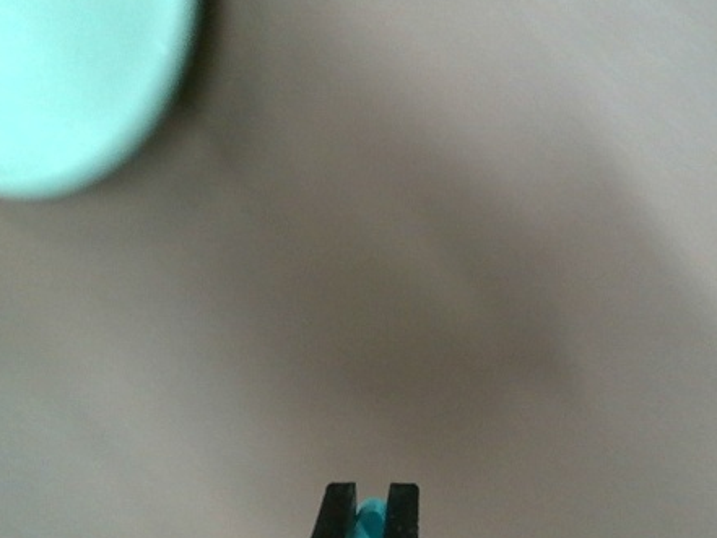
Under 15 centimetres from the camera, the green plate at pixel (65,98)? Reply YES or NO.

NO

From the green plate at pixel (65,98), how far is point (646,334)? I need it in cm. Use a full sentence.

The Euclidean distance from the green plate at pixel (65,98) to point (646,334) measures 27.2 centimetres.

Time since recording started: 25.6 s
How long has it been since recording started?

It has been 25.6 seconds since recording started.

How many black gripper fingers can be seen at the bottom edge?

Two fingers.

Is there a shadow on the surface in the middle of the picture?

Yes, there is.

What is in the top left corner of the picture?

It is part of a smooth, rounded, pale turquoise object that looks like a plate or a lid.

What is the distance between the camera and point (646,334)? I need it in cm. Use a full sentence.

In this image, the depth of point (646,334) is roughly 24.1 centimetres.

